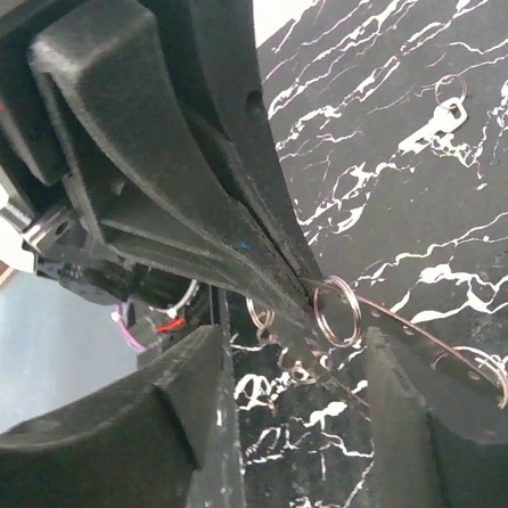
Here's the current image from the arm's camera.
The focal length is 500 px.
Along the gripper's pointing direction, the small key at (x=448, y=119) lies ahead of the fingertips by 9.0 in.
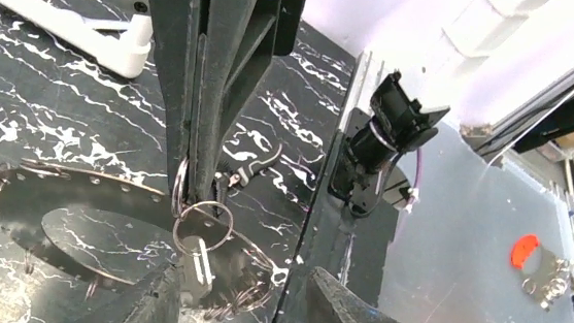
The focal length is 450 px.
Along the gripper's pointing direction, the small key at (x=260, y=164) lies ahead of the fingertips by 12.8 in.
